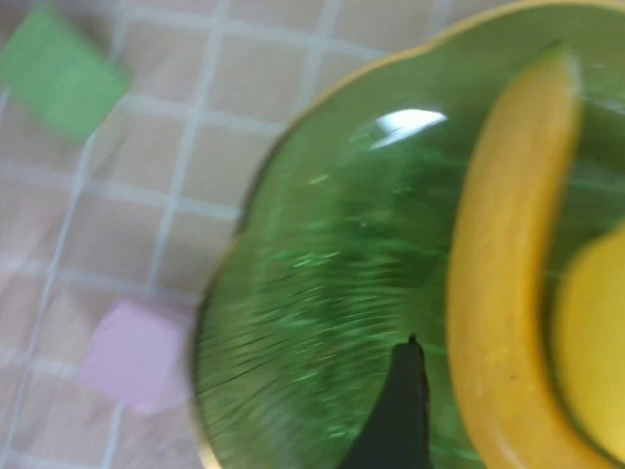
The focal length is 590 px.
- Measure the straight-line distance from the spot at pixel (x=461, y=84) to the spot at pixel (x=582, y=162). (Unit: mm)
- 61 millimetres
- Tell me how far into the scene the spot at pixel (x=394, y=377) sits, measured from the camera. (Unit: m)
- 0.096 metres
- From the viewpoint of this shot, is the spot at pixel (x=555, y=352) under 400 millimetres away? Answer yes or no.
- Yes
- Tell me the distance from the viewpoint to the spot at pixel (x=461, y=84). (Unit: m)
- 0.217 metres
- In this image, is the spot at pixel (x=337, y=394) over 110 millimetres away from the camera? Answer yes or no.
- Yes
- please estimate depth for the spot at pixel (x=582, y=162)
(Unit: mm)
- 232 millimetres
